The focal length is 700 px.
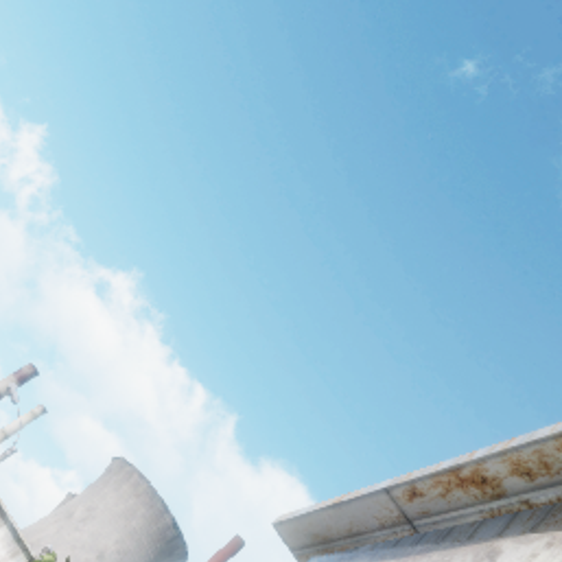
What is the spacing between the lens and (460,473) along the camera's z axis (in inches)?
293

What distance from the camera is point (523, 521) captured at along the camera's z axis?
691 cm

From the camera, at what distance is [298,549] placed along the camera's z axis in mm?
10226

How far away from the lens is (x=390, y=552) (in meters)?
8.36

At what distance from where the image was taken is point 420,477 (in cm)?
786

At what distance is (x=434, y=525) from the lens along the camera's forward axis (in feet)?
26.5

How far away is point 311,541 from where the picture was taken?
32.4 ft
